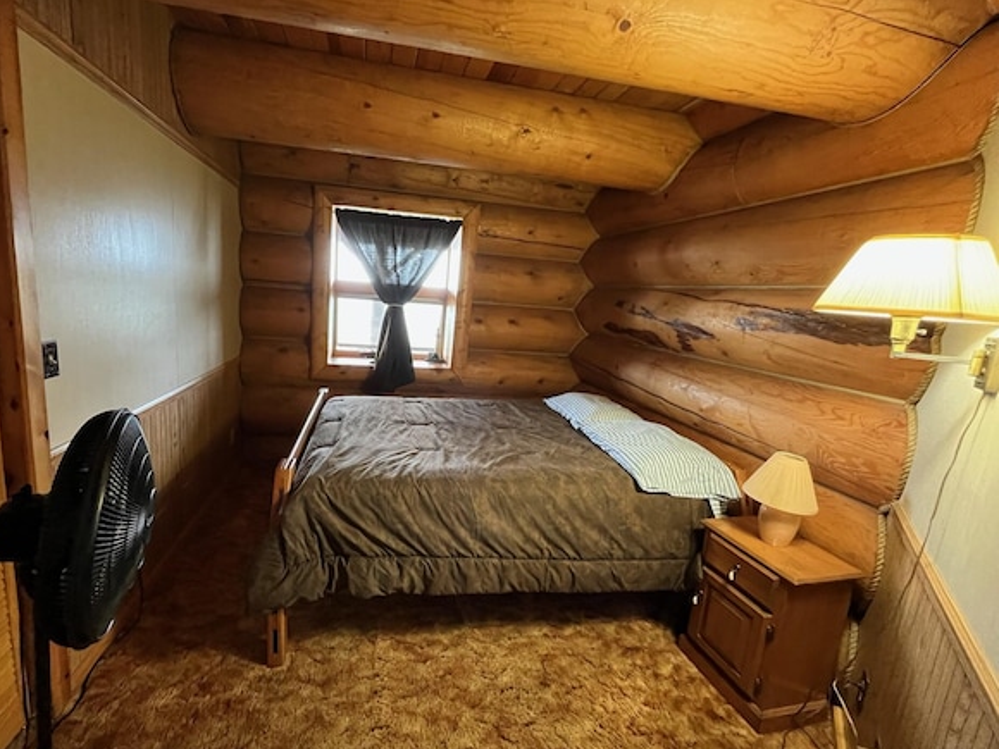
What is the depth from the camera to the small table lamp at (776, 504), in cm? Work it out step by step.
Edge pixels: (779, 450), (779, 546)
Physical size parallel to the image plane: about 33.9 cm
Size in the image = 546 - 450 = 96 px
Focal length: about 470 px
Depth = focal length * physical size / size in the image = 470 * 33.9 / 96 = 166.0 cm
